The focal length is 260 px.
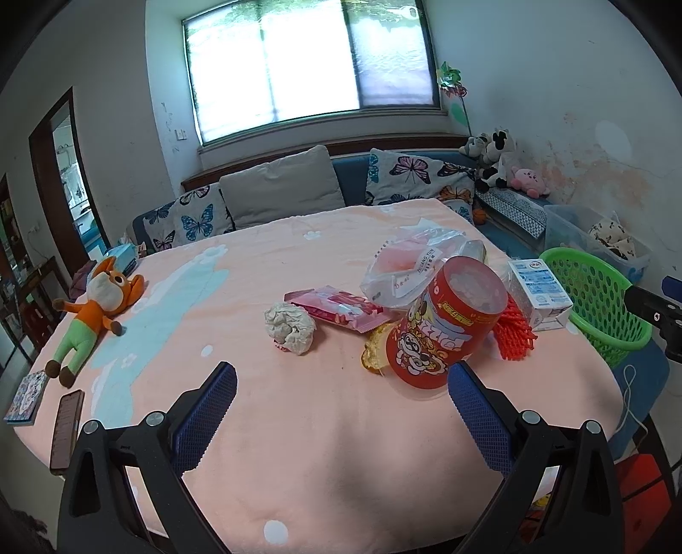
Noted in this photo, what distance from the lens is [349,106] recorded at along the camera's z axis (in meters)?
1.729

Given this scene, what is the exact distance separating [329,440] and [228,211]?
4.389 ft

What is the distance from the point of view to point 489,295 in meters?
0.159

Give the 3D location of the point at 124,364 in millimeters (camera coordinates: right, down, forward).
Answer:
(-350, 120, 302)

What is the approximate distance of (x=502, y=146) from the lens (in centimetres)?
103.1

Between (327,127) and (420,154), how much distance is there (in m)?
0.862

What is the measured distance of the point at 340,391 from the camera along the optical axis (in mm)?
247

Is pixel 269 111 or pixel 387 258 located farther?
pixel 269 111

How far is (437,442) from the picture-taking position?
0.608 ft

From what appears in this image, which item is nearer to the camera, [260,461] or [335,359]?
[260,461]

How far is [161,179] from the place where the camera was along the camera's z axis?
1299mm

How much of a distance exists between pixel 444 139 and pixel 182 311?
1789 millimetres

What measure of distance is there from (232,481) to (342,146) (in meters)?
1.694

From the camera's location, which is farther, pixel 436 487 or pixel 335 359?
pixel 335 359

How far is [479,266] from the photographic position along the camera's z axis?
176mm

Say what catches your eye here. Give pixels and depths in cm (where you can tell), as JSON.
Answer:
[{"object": "yellowish crinkled wrapper", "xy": [374, 352], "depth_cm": 26.3}, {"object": "table", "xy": [299, 426], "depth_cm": 21.7}, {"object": "clear plastic bag", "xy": [409, 264]}, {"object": "crumpled tissue ball", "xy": [290, 326], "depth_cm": 28.7}]

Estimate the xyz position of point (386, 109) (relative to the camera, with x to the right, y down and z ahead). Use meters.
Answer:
(0.360, -1.417, 1.693)

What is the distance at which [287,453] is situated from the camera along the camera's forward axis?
0.195 meters
